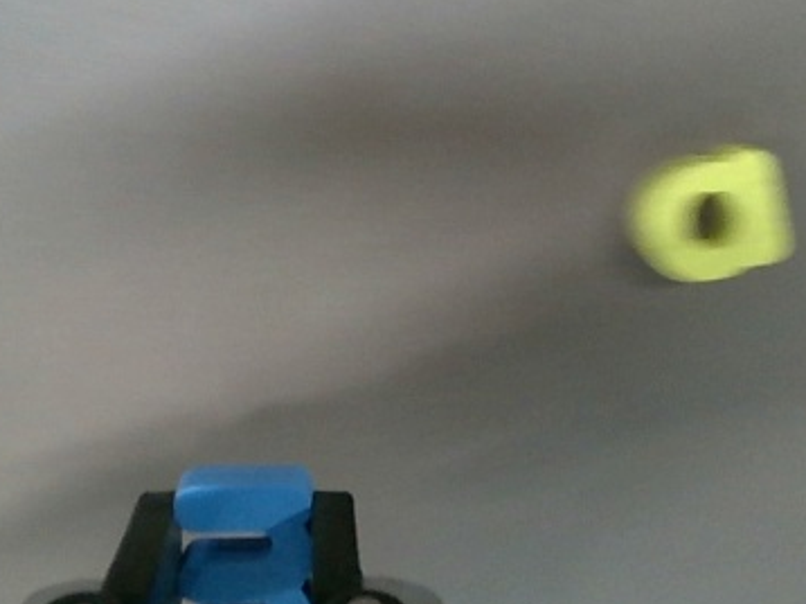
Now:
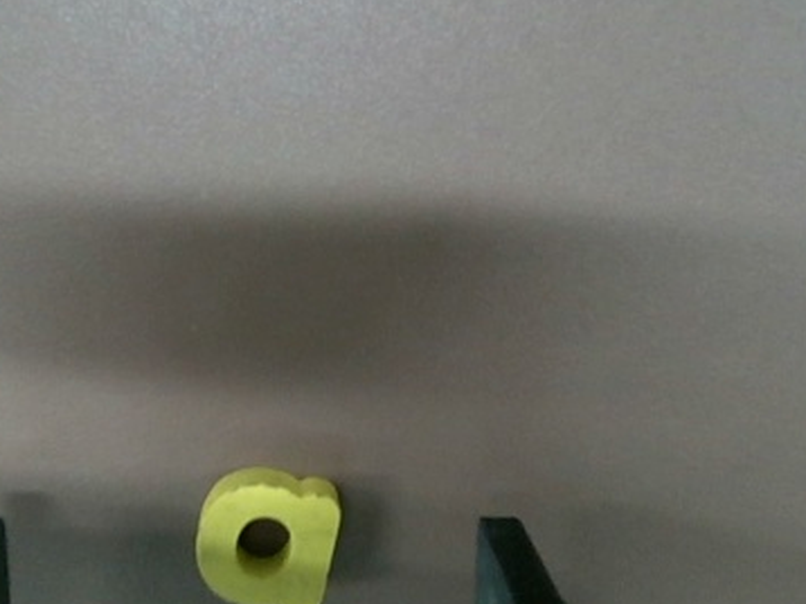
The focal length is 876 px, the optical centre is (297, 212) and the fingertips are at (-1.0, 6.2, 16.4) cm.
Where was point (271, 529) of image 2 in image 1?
[711, 202]
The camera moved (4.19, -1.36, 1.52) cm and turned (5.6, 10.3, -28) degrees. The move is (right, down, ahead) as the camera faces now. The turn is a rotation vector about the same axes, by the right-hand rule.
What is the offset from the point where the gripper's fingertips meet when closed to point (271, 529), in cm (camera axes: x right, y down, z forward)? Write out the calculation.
Match in image 1: (711, 202)
Lens distortion: small
With the camera's turn undone = (711, 202) rotated by (-5.6, -10.3, 28) degrees = (481, 433)
Parallax in x = 481 - 271 = 210 px
Pixels from centre = 481 - 297 = 184 px
Depth = (focal length × move right - pixels from centre × move ahead) / parallax = (876 × 4.19 - 184 × 1.52) / 210 = (3670.44 - 279.68) / 210 = 3390.76 / 210 = 16.1 cm
Right of the camera = (x - centre x) × depth / focal length = (271 - 297) × 16.1 / 876 = -0.5 cm
Down from the camera = (y - centre y) × depth / focal length = (529 - 212) × 16.1 / 876 = 5.8 cm
From the fingertips = (right, down, depth) - fingertips = (-0.5, 5.8, 16.1) - (-1.0, 6.2, 16.4) = (0.5, -0.4, -0.3) cm
Would closing now pinch that exact spot? yes
